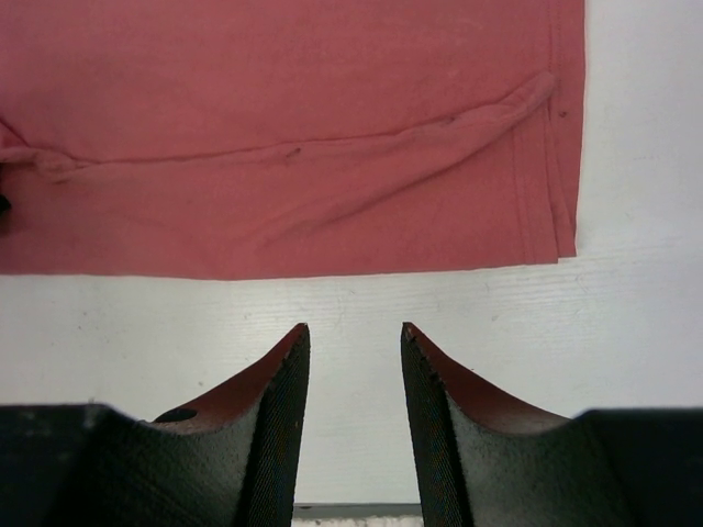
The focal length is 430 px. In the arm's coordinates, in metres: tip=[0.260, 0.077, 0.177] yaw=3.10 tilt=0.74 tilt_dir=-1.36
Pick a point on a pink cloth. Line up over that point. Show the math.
Pink cloth: pixel (227, 139)
Going straight down, the gripper lands at: (410, 259)
Offset right in the image ≈ -0.137 m
Offset up in the image ≈ 0.085 m
Image right, in the arm's axes = (cos(yaw), sin(yaw)) = (cos(3.10), sin(3.10)) = (-0.999, 0.042)
Image up, in the arm's axes = (-sin(yaw), cos(yaw)) = (-0.042, -0.999)
Move = offset right · image right + offset up · image up = -0.137 · (-0.999, 0.042) + 0.085 · (-0.042, -0.999) = (0.133, -0.091) m
Target = tip + move = (0.260, 0.077) + (0.133, -0.091) = (0.393, -0.014) m
Length of the move = √(0.133² + (-0.091)²) = 0.161 m
Already lined up (within 0.02 m)? 0.161 ≥ 0.02, so no
